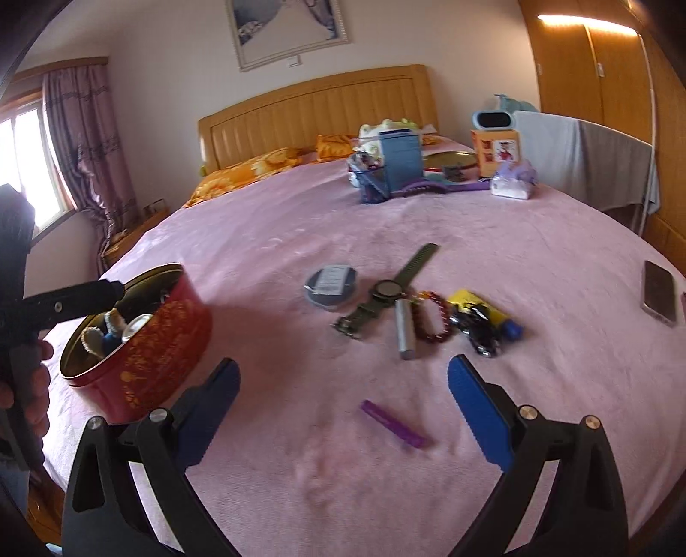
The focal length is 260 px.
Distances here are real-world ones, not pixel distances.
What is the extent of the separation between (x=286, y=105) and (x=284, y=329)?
185.0cm

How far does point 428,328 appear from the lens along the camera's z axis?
0.914ft

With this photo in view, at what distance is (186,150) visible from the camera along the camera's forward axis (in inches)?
68.31

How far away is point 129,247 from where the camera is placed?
146.4cm

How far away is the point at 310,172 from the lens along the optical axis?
1111 millimetres

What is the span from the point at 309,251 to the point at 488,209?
388 mm

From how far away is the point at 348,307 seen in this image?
324mm

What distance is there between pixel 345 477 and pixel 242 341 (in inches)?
8.02

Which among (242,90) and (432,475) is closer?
(432,475)

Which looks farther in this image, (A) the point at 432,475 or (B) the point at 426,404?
(B) the point at 426,404

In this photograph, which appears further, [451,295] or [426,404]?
[451,295]

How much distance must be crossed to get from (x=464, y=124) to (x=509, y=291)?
192.7 centimetres

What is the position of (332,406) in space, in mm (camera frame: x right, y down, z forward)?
(-11, 104, 207)

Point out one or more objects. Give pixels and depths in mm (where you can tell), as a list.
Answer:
- red round tin (145, 342): 208 mm
- clear round case (331, 284)
- gold plate (450, 161)
- dark red bead bracelet (433, 317)
- green watch (388, 291): 335 mm
- silver tube (405, 330): 269 mm

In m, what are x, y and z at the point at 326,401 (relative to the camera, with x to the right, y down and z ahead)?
(-0.017, 0.101, 0.213)

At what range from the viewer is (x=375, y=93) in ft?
4.805

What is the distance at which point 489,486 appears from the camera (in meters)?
0.116

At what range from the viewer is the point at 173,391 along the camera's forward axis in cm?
23.5
